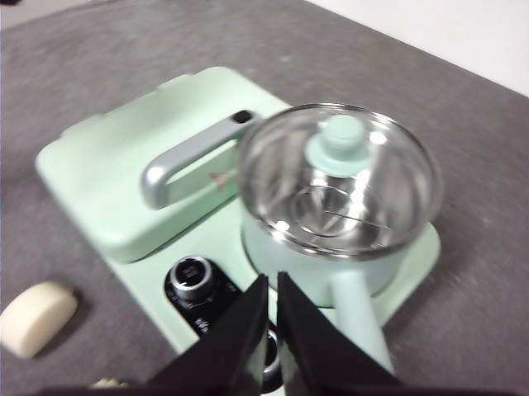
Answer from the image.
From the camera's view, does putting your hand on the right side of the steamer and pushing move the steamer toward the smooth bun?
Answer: yes
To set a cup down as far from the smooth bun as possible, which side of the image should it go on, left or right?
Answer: right
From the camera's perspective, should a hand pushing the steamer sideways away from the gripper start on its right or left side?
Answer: left
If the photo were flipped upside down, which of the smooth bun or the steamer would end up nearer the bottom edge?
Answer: the steamer
